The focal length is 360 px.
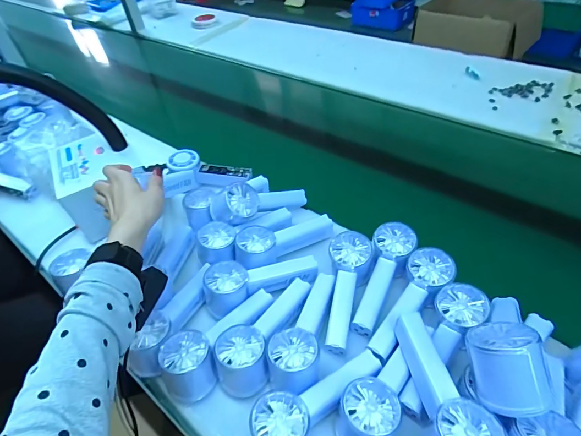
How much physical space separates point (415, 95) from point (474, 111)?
0.145m

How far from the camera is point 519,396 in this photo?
293 millimetres

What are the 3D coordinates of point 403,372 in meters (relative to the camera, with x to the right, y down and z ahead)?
(0.117, 0.160, 0.372)

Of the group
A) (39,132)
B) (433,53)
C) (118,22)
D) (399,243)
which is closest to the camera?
(399,243)

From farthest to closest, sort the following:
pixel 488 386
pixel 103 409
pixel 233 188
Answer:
pixel 233 188 > pixel 488 386 > pixel 103 409

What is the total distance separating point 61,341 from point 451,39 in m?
2.357

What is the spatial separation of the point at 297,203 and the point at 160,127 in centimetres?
115.9

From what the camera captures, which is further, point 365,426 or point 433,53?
point 433,53

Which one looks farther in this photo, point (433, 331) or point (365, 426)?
point (433, 331)

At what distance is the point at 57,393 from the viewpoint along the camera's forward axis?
0.240m

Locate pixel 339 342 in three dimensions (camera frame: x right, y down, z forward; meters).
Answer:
(0.056, 0.142, 0.411)

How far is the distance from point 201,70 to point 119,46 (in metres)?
0.496

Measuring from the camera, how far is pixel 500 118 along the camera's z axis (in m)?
0.752

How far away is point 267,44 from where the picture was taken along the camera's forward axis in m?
1.160

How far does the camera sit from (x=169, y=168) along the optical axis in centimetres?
63.6

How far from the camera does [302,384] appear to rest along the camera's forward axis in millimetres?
373

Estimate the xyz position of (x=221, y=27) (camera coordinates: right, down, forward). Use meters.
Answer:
(-0.246, -0.678, 1.280)

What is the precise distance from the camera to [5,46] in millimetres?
1096

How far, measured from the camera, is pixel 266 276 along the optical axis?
1.557ft

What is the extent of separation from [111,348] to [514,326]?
1.123 ft

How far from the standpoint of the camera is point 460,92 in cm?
83.8

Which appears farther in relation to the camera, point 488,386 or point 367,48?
point 367,48

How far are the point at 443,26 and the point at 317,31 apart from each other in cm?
127.9
